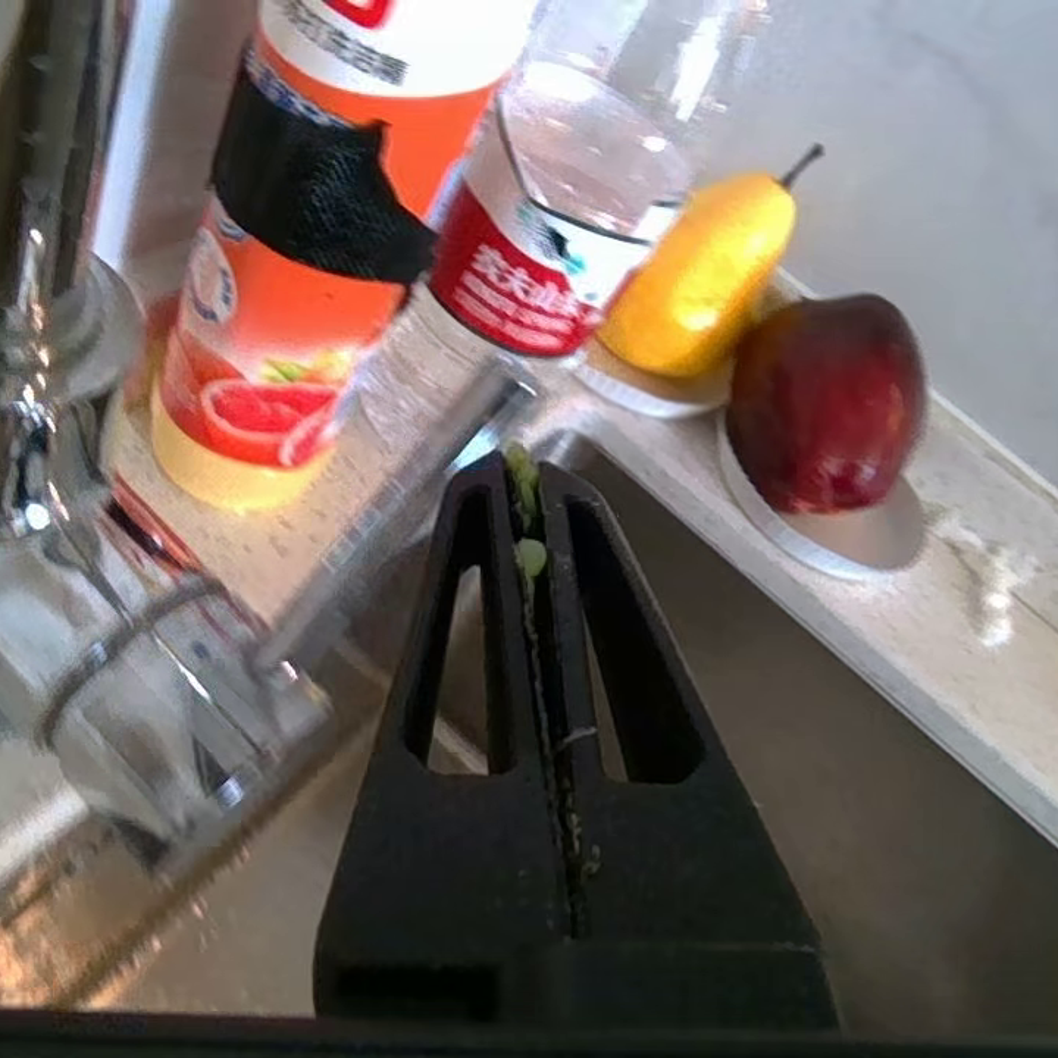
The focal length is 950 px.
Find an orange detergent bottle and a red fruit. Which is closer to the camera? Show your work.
Orange detergent bottle: at (366, 83), depth ≈ 18.4 cm
Red fruit: at (823, 420), depth ≈ 36.7 cm
Comparison: 18.4 < 36.7
Closer to the camera: orange detergent bottle
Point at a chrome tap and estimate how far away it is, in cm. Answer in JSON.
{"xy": [40, 622], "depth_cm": 16.3}
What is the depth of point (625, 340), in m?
0.40
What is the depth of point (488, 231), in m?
0.26
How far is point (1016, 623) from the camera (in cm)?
42.1
